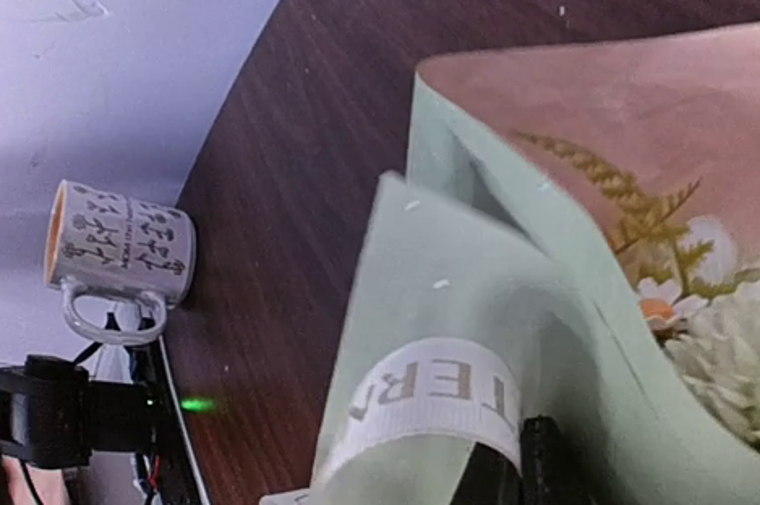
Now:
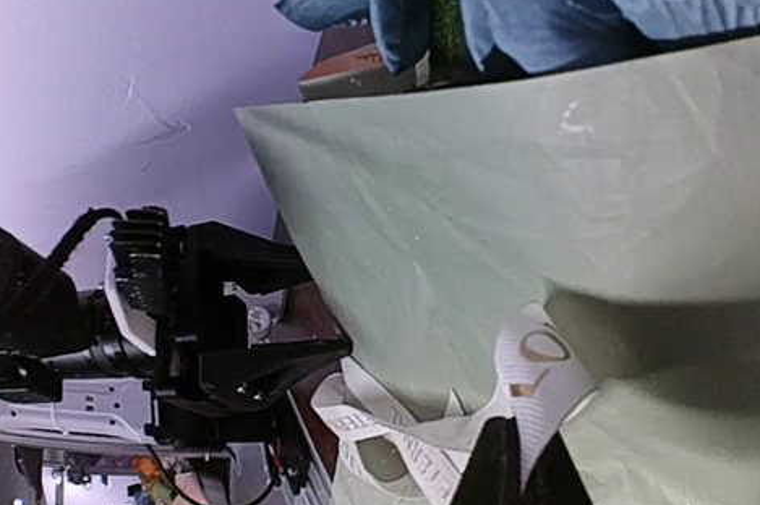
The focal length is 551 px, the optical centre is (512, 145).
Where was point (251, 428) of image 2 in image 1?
[124, 441]
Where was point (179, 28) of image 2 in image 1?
out of view
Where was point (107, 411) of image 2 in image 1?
out of view
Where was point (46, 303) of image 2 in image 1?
out of view
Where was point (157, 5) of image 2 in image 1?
out of view
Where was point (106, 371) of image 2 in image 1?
out of view
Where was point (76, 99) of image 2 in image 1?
out of view
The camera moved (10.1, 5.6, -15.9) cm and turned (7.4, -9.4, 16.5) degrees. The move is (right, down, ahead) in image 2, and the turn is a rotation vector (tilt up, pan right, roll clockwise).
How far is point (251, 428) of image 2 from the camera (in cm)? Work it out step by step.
Same point in image 1: (124, 441)
Lens distortion: too large to triangulate
Depth ~ 48.9 cm
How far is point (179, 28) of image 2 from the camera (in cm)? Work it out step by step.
Same point in image 1: out of view, so can't triangulate
Depth ~ 56.2 cm
